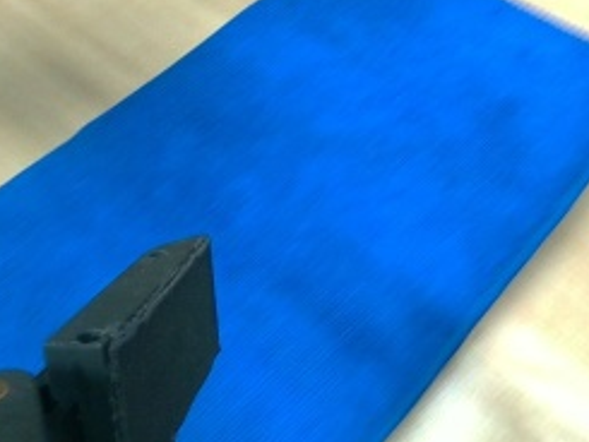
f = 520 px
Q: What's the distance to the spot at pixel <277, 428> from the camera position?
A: The spot at pixel <277, 428> lies at roughly 14.4 cm from the camera.
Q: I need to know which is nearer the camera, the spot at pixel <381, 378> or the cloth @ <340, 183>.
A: Measured from the camera, the closer of the spot at pixel <381, 378> and the cloth @ <340, 183> is the spot at pixel <381, 378>.
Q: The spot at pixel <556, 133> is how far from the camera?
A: The estimated depth of the spot at pixel <556, 133> from the camera is 17.7 cm.
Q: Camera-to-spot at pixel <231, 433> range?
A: The camera is separated from the spot at pixel <231, 433> by 14.6 cm.
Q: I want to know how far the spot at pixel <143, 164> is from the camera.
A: The spot at pixel <143, 164> has a depth from the camera of 19.9 cm.
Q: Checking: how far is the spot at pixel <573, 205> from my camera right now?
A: The scene depth at the spot at pixel <573, 205> is 16.5 cm.
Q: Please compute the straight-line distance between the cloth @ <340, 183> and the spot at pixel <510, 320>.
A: The spot at pixel <510, 320> lies at a distance from the cloth @ <340, 183> of about 7.2 cm.
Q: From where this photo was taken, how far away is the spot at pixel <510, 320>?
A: The photo places the spot at pixel <510, 320> at a depth of 14.9 cm.
